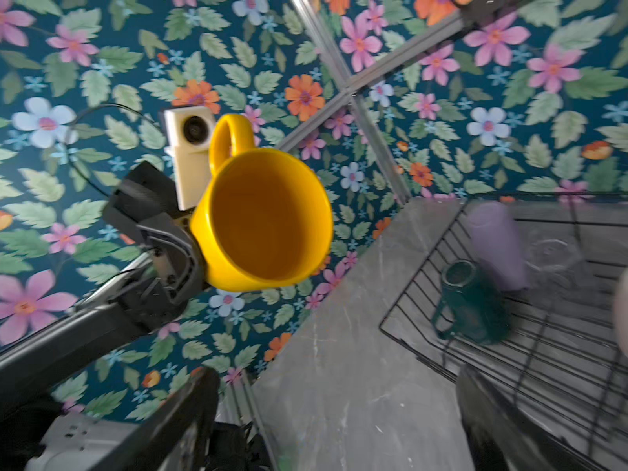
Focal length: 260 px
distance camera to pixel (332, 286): 88 centimeters
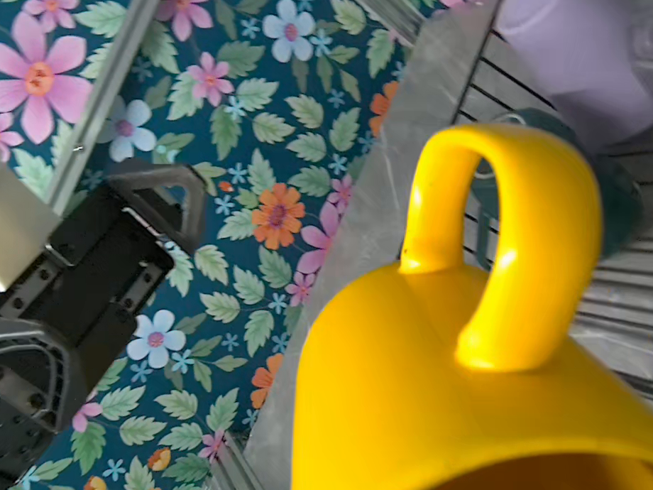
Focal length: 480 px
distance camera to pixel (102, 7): 66 centimeters
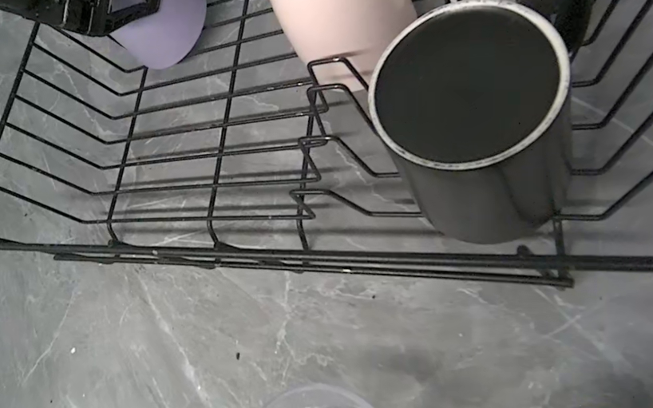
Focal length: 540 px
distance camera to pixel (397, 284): 36 centimeters
